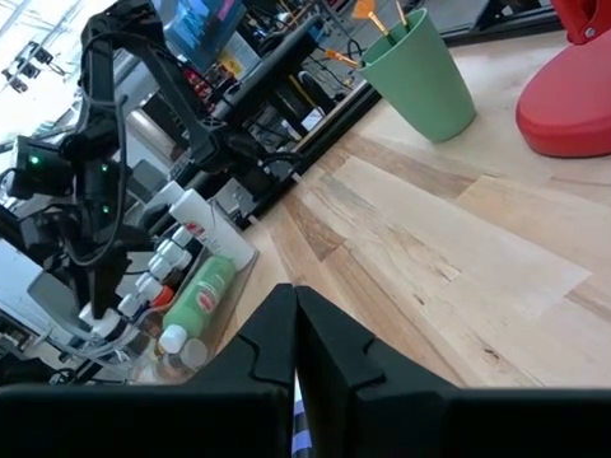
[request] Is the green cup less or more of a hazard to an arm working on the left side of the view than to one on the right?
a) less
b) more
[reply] a
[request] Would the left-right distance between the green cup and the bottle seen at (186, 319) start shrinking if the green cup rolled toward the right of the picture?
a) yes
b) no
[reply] b
